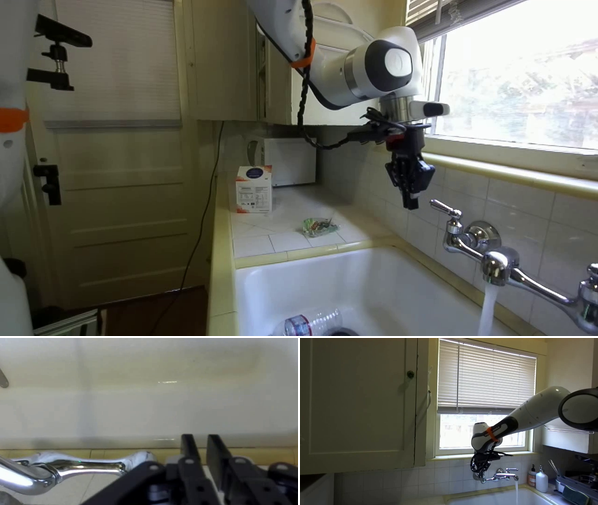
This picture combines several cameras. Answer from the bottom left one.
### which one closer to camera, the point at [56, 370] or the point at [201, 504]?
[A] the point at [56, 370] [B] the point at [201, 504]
[B]

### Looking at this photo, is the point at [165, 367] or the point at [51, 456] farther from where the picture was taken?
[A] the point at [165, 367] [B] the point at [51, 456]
[A]

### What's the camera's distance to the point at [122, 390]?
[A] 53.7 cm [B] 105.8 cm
[A]

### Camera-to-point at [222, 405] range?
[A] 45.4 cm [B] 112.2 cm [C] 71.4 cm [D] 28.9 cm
[A]

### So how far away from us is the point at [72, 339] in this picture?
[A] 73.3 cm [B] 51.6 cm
[B]

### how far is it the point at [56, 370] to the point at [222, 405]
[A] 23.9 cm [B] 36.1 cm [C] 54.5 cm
[B]

